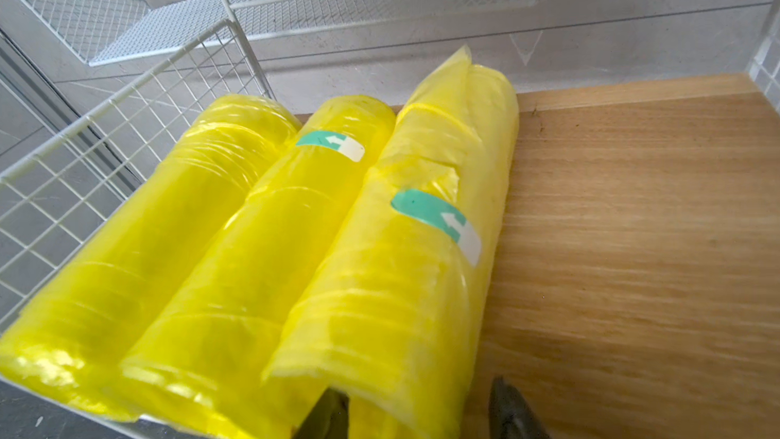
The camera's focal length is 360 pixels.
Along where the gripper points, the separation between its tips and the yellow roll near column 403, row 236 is 15mm.
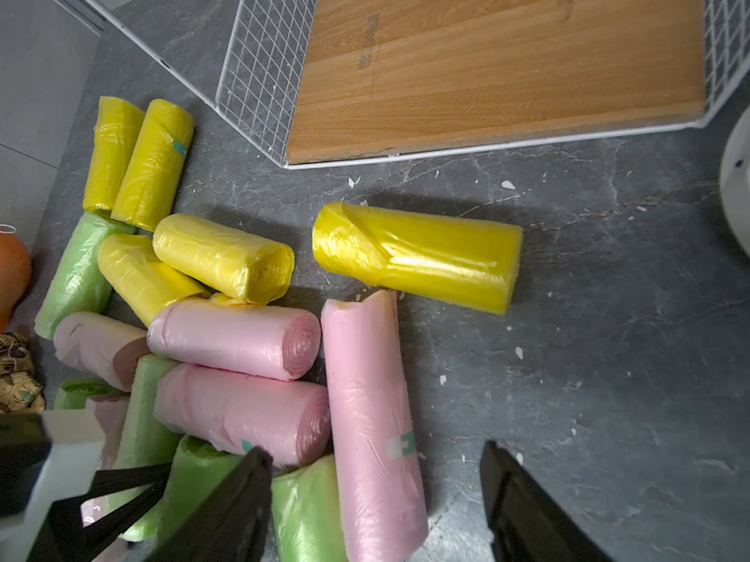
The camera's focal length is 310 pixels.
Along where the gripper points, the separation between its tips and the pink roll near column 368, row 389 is 77mm.
